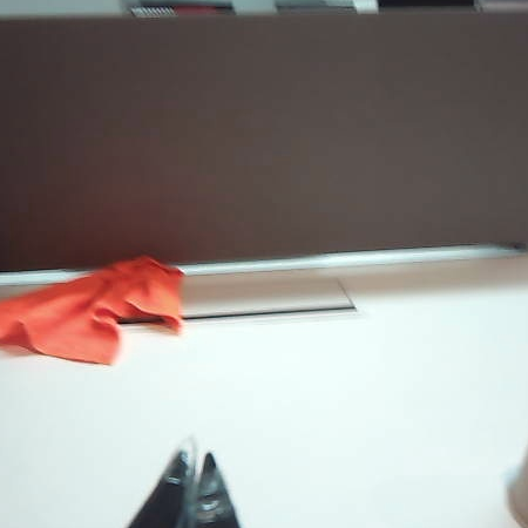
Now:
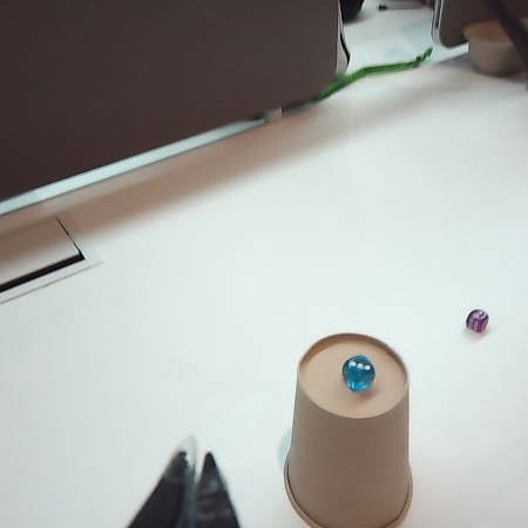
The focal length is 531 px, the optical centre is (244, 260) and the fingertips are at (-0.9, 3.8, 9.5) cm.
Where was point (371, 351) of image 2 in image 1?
out of view
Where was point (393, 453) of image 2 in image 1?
out of view
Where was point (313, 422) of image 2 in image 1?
out of view
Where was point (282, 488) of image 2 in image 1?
[507, 506]
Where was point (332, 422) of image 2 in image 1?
out of view
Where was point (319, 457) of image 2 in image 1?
out of view
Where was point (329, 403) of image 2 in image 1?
out of view
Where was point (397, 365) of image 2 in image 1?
out of view
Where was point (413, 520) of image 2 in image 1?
out of view
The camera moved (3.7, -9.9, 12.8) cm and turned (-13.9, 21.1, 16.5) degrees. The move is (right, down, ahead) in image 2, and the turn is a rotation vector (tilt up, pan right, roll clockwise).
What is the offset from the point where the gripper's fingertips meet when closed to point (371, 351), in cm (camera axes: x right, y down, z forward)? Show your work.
Same point in image 1: out of view, so can't triangulate
Depth: about 26.7 cm
Right of the camera = (x - centre x) * depth / focal length = (371 - 244) * 26.7 / 531 = 6.4 cm
Down from the camera = (y - centre y) * depth / focal length = (351 - 260) * 26.7 / 531 = 4.6 cm
From the fingertips = (right, down, depth) - fingertips = (6.4, 4.6, 26.7) - (-0.9, 3.8, 9.5) = (7.3, 0.8, 17.2) cm
If I closed now, would that point be between the fingertips? no
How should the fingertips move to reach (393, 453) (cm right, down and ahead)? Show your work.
Same point in image 1: out of view, so can't triangulate
Depth: about 26.4 cm
Right of the camera = (x - centre x) * depth / focal length = (393 - 244) * 26.4 / 531 = 7.4 cm
Down from the camera = (y - centre y) * depth / focal length = (453 - 260) * 26.4 / 531 = 9.6 cm
From the fingertips = (right, down, depth) - fingertips = (7.4, 9.6, 26.4) - (-0.9, 3.8, 9.5) = (8.3, 5.8, 16.9) cm
If I closed now, would that point be between the fingertips? no
